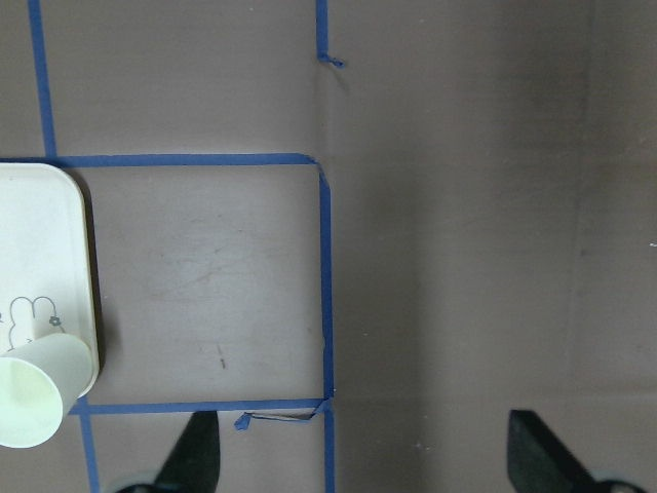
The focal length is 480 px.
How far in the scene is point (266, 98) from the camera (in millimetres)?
402

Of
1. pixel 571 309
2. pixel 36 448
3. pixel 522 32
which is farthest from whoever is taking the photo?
pixel 36 448

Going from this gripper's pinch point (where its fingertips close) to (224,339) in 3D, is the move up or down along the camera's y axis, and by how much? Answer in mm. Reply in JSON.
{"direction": "down", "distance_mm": 28}

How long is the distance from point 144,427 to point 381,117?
1.227 ft

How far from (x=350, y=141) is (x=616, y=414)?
1.204 feet

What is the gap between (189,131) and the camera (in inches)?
16.08

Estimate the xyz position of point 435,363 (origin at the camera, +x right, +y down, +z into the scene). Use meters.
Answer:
(0.099, 0.109, 0.451)

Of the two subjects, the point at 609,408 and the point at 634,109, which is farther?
the point at 609,408

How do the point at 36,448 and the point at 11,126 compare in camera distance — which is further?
the point at 36,448

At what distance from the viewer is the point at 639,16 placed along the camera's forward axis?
0.384 m

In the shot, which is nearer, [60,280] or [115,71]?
[115,71]

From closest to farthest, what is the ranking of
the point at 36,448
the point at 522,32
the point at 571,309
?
the point at 522,32, the point at 571,309, the point at 36,448

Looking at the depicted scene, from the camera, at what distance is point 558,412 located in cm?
46.1

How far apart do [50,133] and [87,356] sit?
20.2cm

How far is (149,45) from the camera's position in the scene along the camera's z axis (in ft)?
1.292

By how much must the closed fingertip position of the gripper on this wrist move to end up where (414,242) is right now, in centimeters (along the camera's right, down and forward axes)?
(6.2, -6.2, 26.6)

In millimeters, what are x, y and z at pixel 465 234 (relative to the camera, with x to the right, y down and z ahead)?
(120, -12, 424)

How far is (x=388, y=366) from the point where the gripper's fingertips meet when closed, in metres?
0.301

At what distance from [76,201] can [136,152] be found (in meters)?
0.071

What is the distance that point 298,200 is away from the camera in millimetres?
420

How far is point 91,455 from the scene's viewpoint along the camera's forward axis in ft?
1.569

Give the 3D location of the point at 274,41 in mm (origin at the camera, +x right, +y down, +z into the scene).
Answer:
(-46, -170, 392)

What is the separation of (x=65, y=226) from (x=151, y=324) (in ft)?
0.383

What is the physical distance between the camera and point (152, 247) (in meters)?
0.431

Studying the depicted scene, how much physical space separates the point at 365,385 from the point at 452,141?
24.0cm

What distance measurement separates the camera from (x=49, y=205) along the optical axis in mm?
424

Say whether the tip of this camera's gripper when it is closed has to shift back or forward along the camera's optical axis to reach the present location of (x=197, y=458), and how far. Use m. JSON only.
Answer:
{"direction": "back", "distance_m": 0.039}
